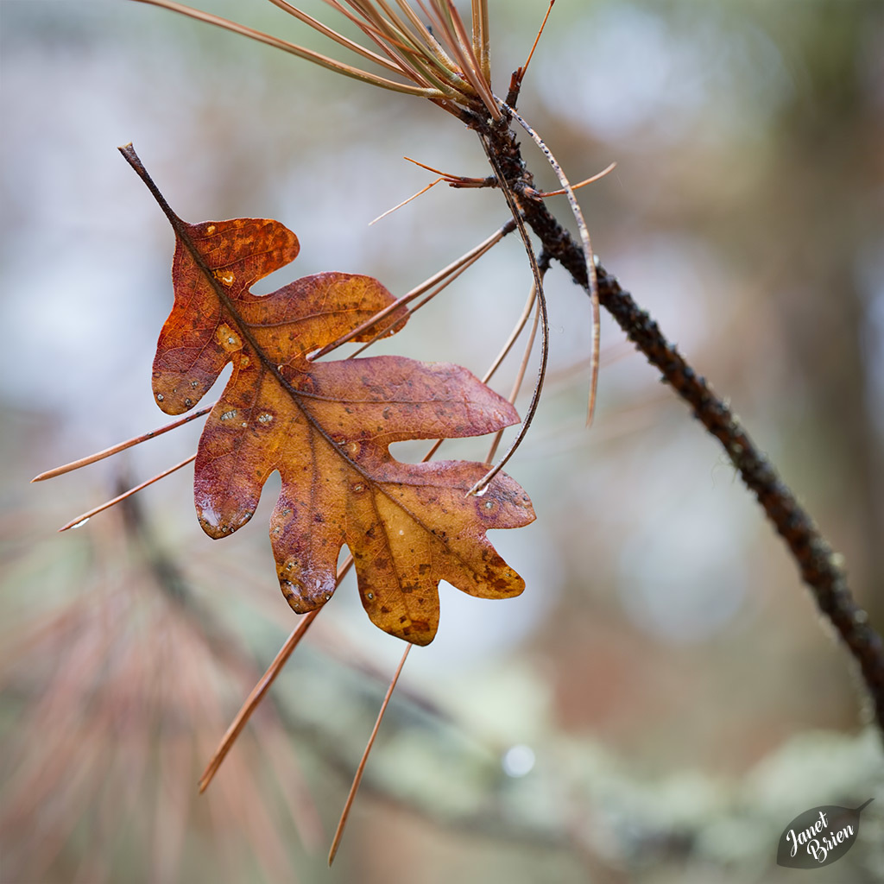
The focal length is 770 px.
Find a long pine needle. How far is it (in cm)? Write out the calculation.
Pixel: (364, 760)
Edges: (329, 863), (408, 645)
Size in pixels = sqrt((408 - 329)**2 + (863 - 645)**2) = 232 px
Real size ~ 5.6 cm
Distance from the camera = focal length * real size / size in pixels = 770 * 5.6 / 232 = 18.6 cm
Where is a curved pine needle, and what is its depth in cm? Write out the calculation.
Pixel: (544, 322)
Edges: (483, 136), (485, 486)
Size in pixels = sqrt((485 - 483)**2 + (486 - 136)**2) = 350 px
Real size ~ 7.6 cm
Distance from the camera = focal length * real size / size in pixels = 770 * 7.6 / 350 = 16.7 cm
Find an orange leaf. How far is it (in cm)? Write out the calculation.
Pixel: (329, 430)
Edges: (148, 186), (481, 596)
Size in pixels = sqrt((481 - 148)**2 + (596 - 186)**2) = 528 px
Real size ~ 11.9 cm
Distance from the camera = focal length * real size / size in pixels = 770 * 11.9 / 528 = 17.4 cm
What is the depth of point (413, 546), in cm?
17.1
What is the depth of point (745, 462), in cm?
23.7
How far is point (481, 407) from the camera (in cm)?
17.3
